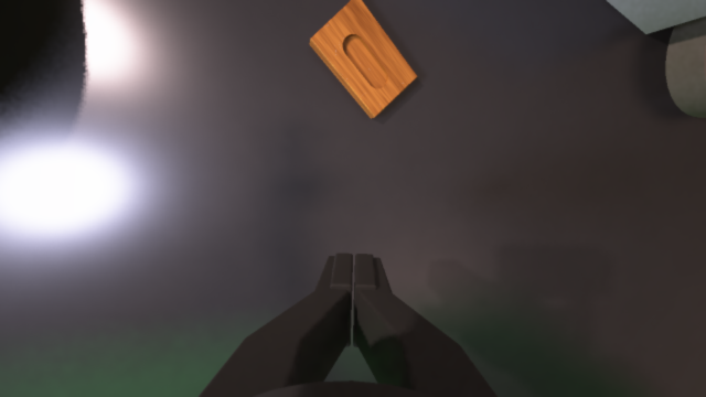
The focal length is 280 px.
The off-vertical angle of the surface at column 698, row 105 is 0 deg.
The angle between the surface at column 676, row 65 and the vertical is 0 deg.
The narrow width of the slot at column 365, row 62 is 0.6 in.
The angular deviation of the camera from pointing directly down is 16 deg.
